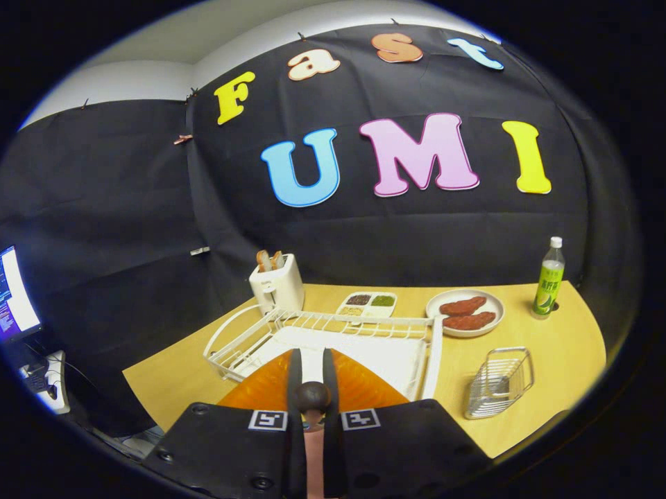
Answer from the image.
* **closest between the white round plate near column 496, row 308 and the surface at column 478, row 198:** The white round plate near column 496, row 308
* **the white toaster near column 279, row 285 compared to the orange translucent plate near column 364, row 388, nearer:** The orange translucent plate
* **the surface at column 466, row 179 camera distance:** 60.2 centimeters
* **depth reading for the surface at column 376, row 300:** 64.1 centimeters
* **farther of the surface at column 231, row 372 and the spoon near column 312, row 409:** The surface at column 231, row 372
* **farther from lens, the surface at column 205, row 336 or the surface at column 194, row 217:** The surface at column 194, row 217
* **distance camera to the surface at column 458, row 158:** 59.1 centimeters
